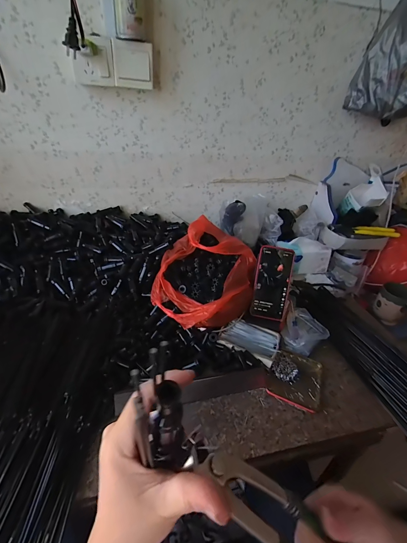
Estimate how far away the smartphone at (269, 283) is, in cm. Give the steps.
Edges: (277, 246), (266, 319)
Real size across the line of sight ≈ 16.7 cm
Size in the image = √((277 − 266)² + (319 − 246)²) = 74 px
Focal length ≈ 270 px
Depth = focal length × real size / size in the image = 270 × 16.7 / 74 = 60.9 cm
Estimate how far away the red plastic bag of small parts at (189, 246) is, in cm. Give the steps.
Edges: (238, 239), (175, 321)
Real size across the line of sight ≈ 24.1 cm
Size in the image = √((238 − 175)² + (321 − 239)²) = 103 px
Depth = focal length × real size / size in the image = 270 × 24.1 / 103 = 63.2 cm
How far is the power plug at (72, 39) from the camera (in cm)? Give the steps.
Edges: (69, 17), (75, 58)
Real size across the line of sight ≈ 7.2 cm
Size in the image = √((75 − 69)² + (58 − 17)²) = 41 px
Depth = focal length × real size / size in the image = 270 × 7.2 / 41 = 47.4 cm
